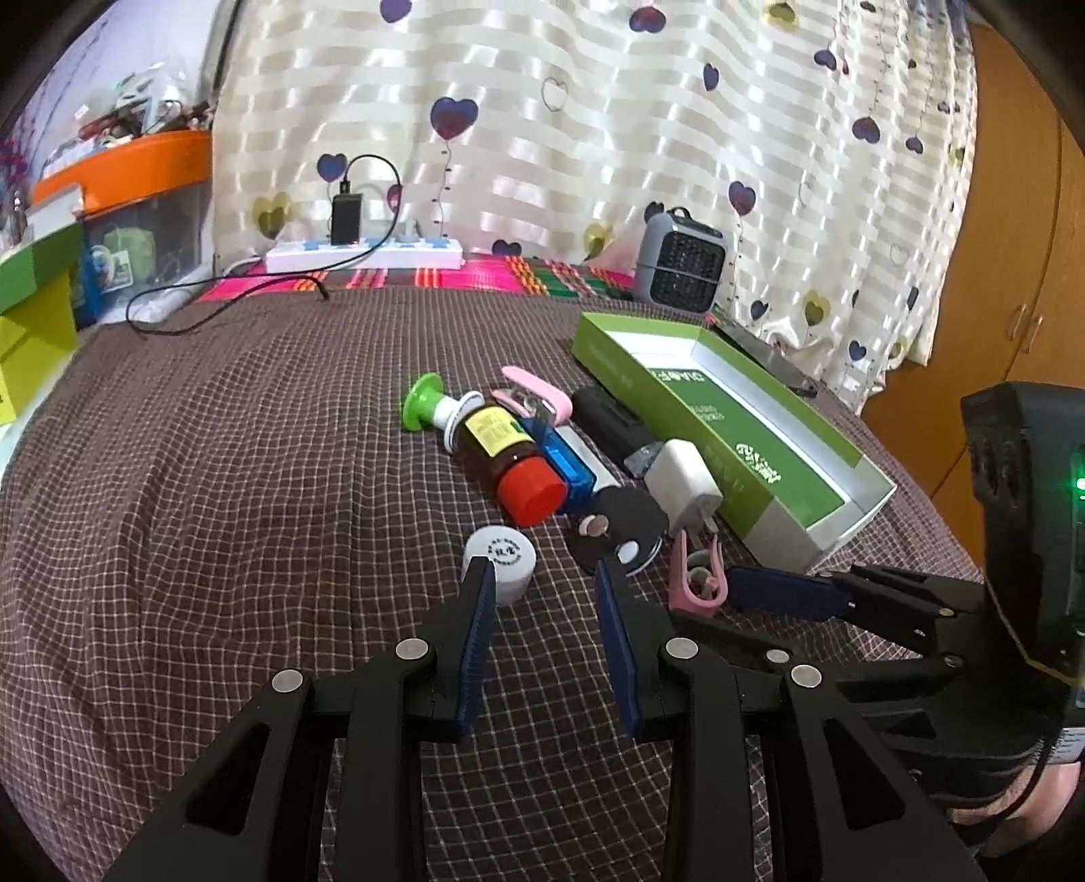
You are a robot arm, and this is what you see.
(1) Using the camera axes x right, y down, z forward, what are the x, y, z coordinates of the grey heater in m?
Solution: 0.176, -0.252, 0.448
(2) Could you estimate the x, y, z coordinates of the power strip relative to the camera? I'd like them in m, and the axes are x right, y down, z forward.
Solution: -0.283, -0.248, 0.402
